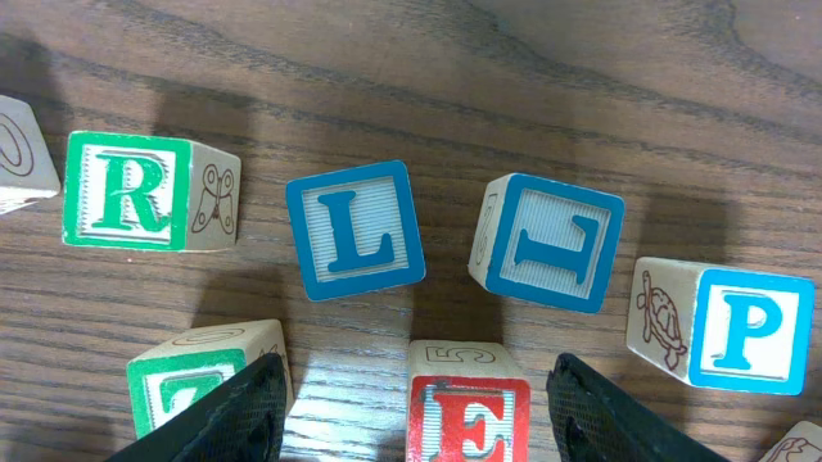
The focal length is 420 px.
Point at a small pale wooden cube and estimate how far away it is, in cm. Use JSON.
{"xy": [30, 184], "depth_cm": 11.8}
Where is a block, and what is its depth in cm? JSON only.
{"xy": [717, 316], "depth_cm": 10.3}
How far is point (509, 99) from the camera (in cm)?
13.1
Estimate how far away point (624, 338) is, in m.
0.134
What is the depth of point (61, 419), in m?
0.132
